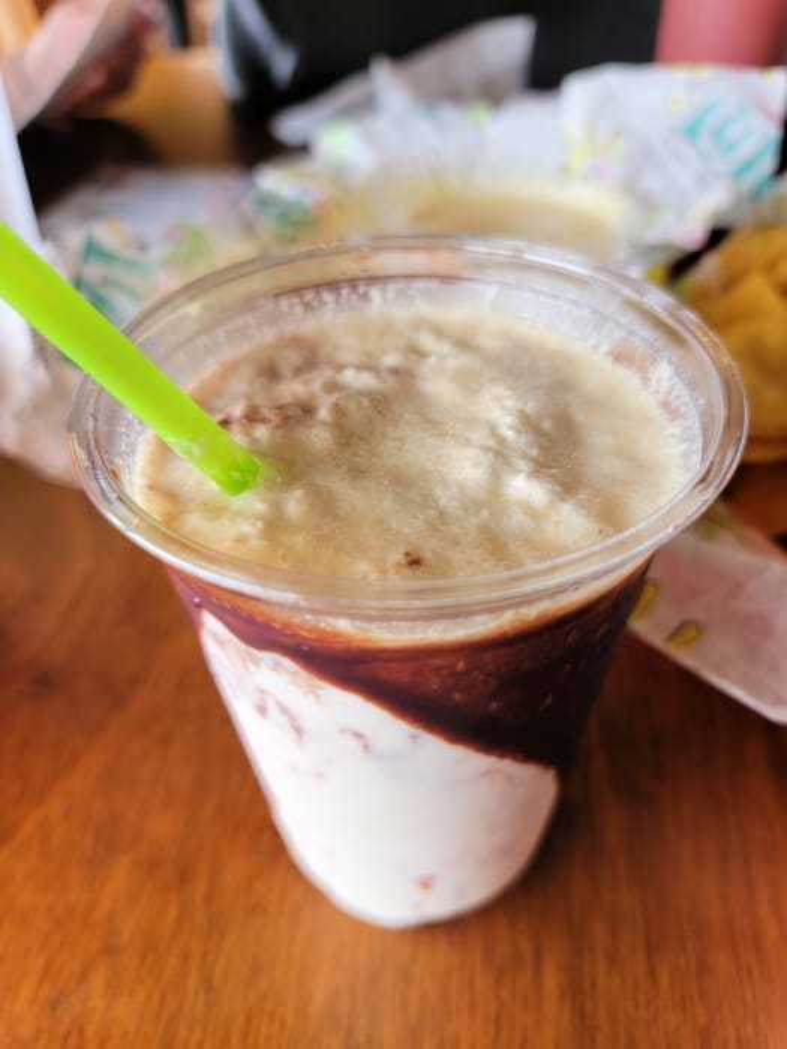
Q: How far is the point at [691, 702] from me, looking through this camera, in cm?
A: approx. 28.5 cm
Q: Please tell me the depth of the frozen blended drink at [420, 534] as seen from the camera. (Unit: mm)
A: approx. 211 mm
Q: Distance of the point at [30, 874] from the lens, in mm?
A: approx. 257 mm
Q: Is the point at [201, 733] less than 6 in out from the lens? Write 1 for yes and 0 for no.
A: 0
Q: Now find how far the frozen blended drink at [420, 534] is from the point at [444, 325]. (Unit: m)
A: approx. 0.064 m
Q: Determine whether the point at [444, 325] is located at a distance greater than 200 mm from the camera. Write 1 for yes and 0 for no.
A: 1
